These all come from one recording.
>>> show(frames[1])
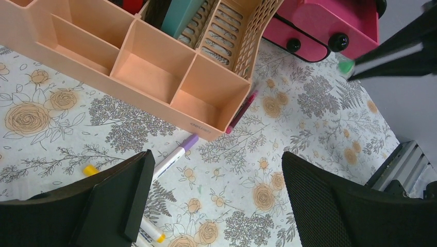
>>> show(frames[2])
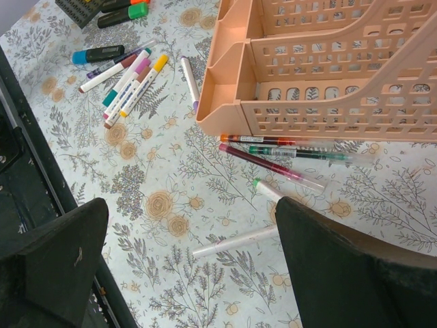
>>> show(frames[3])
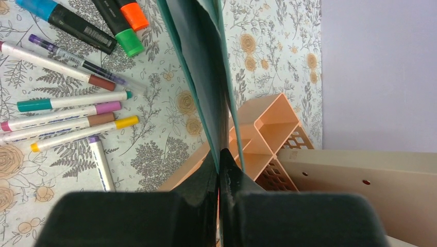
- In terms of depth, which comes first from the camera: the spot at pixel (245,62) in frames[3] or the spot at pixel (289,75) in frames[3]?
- The spot at pixel (245,62) in frames[3]
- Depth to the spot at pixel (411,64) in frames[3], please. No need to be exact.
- 411 millimetres
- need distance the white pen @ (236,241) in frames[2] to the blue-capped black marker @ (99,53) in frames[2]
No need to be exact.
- 409 millimetres
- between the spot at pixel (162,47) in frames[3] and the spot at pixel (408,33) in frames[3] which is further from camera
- The spot at pixel (408,33) in frames[3]
